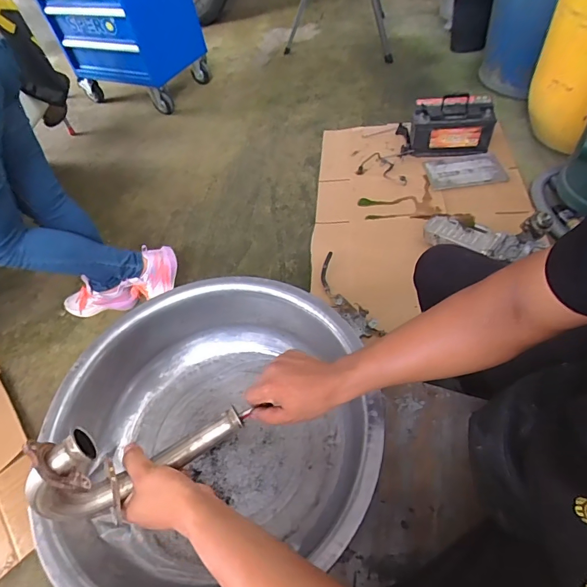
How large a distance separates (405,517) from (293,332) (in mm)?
351

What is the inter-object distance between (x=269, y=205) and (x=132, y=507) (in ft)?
4.464

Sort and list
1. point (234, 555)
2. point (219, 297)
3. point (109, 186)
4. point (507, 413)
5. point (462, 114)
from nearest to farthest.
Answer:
point (234, 555) → point (507, 413) → point (219, 297) → point (462, 114) → point (109, 186)

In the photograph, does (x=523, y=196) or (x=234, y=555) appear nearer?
(x=234, y=555)

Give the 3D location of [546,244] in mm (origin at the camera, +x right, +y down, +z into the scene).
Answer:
(718, -138, 1139)

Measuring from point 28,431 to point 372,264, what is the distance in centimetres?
117.2

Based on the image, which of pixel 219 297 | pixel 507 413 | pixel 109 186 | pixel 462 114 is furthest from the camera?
pixel 109 186

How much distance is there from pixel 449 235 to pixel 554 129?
0.704m

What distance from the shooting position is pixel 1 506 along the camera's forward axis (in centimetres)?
105.0

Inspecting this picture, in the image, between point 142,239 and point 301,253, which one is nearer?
point 301,253

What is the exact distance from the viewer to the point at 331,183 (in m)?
1.685

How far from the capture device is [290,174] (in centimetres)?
180.5

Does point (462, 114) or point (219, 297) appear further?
point (462, 114)

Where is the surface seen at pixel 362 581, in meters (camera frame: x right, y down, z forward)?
(0.096, 0.402, 0.560)

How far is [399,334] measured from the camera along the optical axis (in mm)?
488

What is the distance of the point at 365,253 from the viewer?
139.6 centimetres

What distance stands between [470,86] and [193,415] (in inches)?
80.72

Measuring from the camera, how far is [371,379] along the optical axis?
0.488m

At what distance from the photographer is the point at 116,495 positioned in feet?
1.518

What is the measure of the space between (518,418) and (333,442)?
29.9 centimetres

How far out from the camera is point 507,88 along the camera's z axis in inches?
71.92

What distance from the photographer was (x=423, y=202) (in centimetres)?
149.6

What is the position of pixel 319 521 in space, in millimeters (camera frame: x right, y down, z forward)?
(38, 329, 578)
